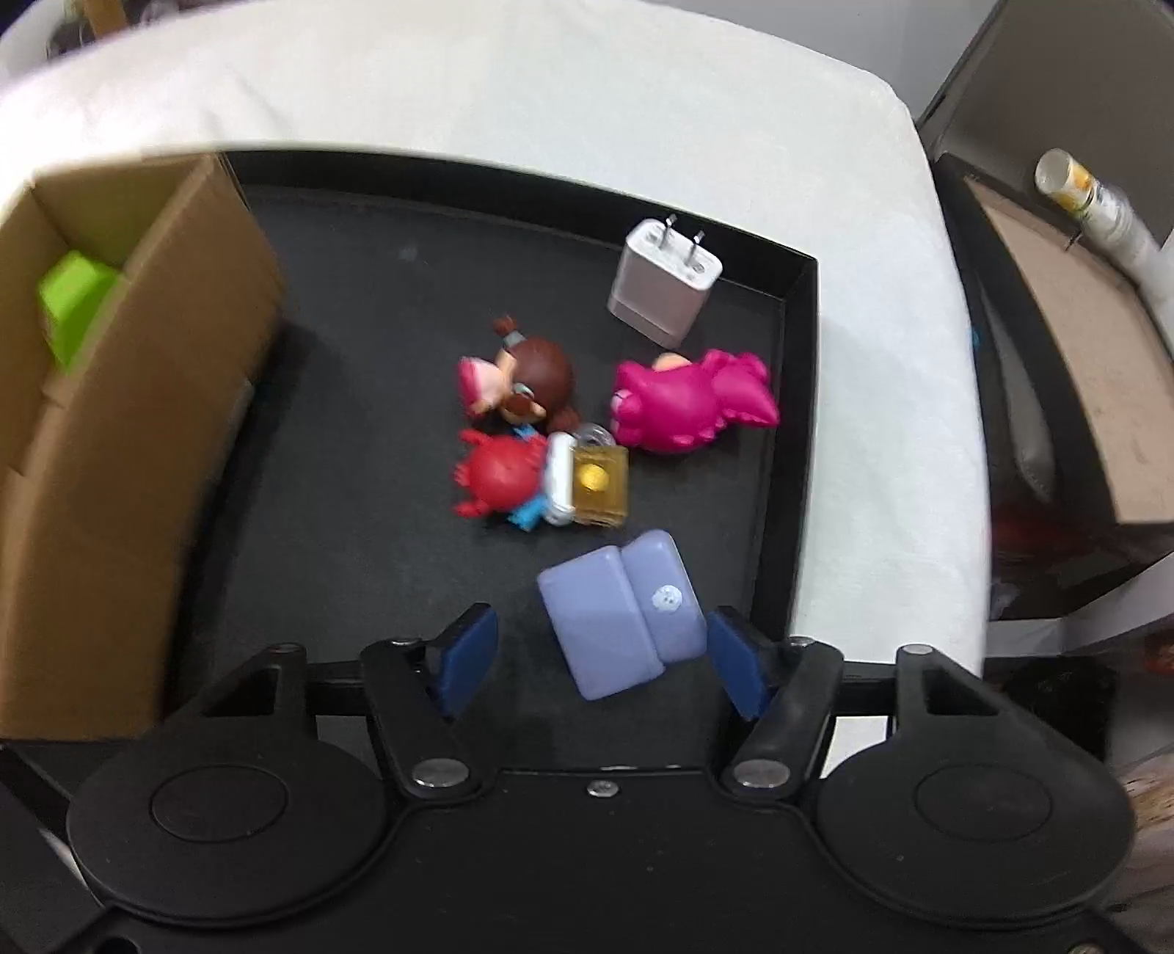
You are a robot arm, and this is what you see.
Query: The lilac case near [658, 577], length end to end in meters?
Result: 0.038 meters
Query: What's the z-distance of the red crab from the camera in meters?
Result: 0.177 meters
Query: Check whether the width of the magenta creature near [674, 405] is under 0.065 meters. Reply YES or NO.
Result: YES
Query: Where along the depth axis is the black tray near [336, 544], counting from the camera in meters?
Result: 0.182 meters
Query: Determine the physical width of the lilac case near [658, 577]. Give it in meters.
Result: 0.016 meters
